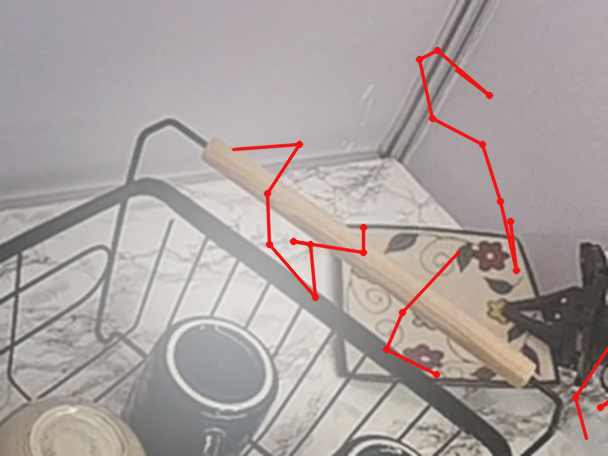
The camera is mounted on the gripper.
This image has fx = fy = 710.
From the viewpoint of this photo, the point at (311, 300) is 45.4 cm away.
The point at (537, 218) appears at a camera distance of 87.5 cm.
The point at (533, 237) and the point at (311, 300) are 52.0 cm apart.
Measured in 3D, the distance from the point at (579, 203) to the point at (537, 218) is 6.5 cm.
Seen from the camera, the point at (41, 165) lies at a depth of 63.2 cm.
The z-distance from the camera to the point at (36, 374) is 49.6 cm.
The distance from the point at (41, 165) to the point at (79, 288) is 13.6 cm.
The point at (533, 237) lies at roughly 88.5 cm from the camera.
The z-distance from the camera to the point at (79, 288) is 57.7 cm.
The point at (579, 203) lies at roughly 82.7 cm from the camera.
